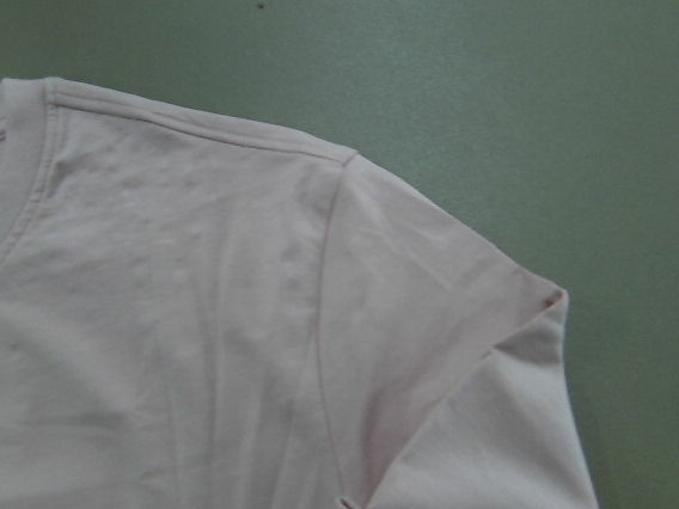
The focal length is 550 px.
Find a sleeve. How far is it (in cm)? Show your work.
Pixel: (448, 415)
Endpoints: (319, 369), (562, 337)
Span in pixels = √((562 - 319)² + (369 - 337)²) = 245 px
True span ≈ 8.1 cm
Distance = focal length × true span / span in pixels = 550 × 8.1 / 245 = 18.2 cm
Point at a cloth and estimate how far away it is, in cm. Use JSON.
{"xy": [199, 327], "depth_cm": 20.1}
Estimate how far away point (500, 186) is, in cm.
20.9
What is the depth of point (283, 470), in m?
0.18
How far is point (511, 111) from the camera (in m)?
0.22
